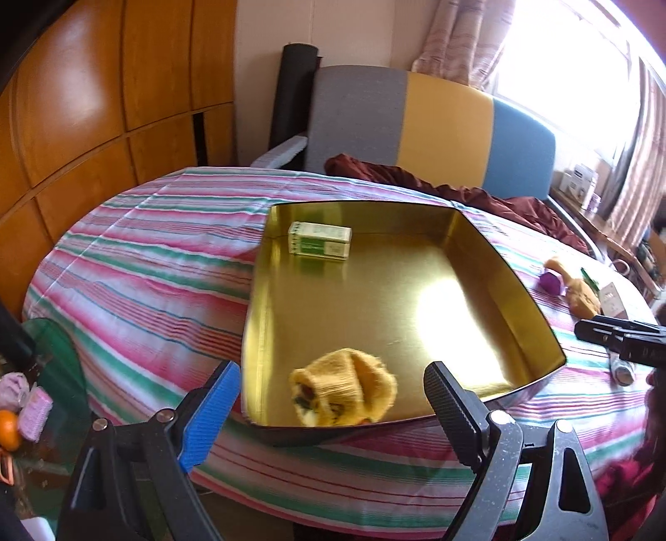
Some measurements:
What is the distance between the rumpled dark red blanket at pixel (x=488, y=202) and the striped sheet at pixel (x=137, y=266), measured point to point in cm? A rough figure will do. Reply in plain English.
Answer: The Euclidean distance from the rumpled dark red blanket at pixel (x=488, y=202) to the striped sheet at pixel (x=137, y=266) measures 69 cm.
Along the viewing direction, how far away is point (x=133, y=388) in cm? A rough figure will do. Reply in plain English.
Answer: The range from the camera to point (x=133, y=388) is 16 cm.
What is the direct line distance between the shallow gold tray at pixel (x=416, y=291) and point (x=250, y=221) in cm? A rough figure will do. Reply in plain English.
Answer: The distance of the shallow gold tray at pixel (x=416, y=291) from point (x=250, y=221) is about 26 cm.
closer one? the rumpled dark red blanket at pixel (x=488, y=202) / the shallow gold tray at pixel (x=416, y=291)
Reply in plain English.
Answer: Between the rumpled dark red blanket at pixel (x=488, y=202) and the shallow gold tray at pixel (x=416, y=291), the lens is nearest to the shallow gold tray.
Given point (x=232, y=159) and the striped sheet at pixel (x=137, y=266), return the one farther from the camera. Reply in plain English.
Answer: Depth comparison of point (x=232, y=159) and the striped sheet at pixel (x=137, y=266): the farther is point (x=232, y=159).
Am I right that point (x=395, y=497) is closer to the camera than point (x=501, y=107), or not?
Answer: yep
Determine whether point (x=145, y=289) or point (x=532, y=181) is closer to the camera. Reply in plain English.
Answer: Looking at point (x=145, y=289) and point (x=532, y=181), what sits nearer the lens is point (x=145, y=289).
